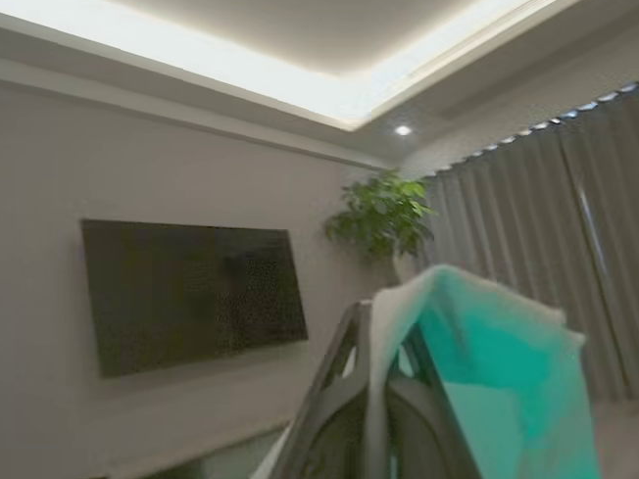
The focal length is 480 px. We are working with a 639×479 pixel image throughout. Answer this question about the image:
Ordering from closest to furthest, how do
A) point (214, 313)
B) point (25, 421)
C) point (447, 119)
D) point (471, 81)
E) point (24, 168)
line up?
point (25, 421), point (24, 168), point (214, 313), point (471, 81), point (447, 119)

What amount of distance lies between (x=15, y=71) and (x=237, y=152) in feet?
3.853

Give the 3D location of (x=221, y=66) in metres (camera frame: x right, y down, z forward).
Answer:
(-0.544, -0.980, 2.894)

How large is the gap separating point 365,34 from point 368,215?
1.154 m

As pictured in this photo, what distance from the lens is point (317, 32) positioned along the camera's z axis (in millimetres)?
2924

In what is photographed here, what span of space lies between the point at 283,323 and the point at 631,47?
2926mm

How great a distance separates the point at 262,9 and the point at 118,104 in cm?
89.9

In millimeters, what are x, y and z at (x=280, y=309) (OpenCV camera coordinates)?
(-226, 417, 2894)

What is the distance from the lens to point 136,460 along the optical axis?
6.719 ft

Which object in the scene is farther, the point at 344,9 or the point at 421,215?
the point at 421,215

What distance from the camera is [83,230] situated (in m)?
2.257

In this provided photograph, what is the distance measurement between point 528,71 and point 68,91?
2.867 metres

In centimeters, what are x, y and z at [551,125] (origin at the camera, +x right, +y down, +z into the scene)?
(171.2, -84.4, 347.3)

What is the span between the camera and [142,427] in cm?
222.9

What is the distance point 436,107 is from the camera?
144.00 inches

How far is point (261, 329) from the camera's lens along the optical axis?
9.007ft

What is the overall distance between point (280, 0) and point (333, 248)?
1.580 m

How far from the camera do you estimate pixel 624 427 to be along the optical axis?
7.890 ft

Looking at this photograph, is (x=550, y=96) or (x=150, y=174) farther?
(x=550, y=96)

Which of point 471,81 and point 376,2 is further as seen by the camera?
point 471,81

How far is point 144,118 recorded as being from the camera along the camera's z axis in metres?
2.743

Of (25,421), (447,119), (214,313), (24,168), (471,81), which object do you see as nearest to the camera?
(25,421)

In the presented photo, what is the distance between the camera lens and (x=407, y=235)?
340.3 cm
